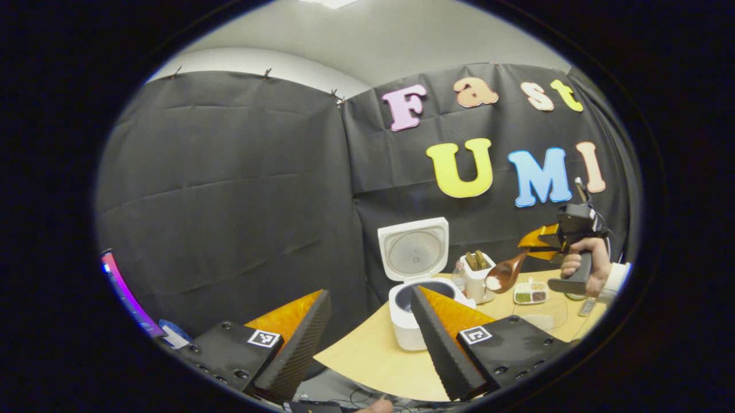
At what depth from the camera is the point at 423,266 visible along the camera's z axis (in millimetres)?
671

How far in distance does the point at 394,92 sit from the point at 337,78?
155.6cm

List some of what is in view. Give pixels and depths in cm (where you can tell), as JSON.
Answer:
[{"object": "spoon", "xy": [506, 275]}, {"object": "white chopstick holder", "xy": [476, 277], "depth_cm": 57.5}, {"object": "white rice cooker", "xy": [405, 327], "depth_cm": 38.9}]

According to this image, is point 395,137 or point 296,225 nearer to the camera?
point 296,225

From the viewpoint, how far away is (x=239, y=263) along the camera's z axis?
59.2 centimetres

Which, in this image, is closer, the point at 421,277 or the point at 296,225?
the point at 421,277

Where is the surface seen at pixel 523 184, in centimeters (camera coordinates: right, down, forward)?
(80.1, -14.4, 69.0)

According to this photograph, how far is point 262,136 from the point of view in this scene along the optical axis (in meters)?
0.733

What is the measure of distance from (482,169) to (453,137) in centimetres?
25.8

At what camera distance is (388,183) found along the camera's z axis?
44.29 inches

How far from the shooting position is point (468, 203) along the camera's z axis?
2.885ft

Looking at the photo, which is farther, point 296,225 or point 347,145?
point 347,145

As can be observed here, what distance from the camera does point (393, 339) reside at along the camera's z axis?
0.492 metres

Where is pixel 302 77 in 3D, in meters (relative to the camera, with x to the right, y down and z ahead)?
(-0.742, -1.680, 1.445)

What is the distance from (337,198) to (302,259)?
0.475 metres

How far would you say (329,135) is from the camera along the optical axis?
3.695ft

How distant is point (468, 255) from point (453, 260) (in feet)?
0.837

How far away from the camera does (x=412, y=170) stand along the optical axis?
3.388ft
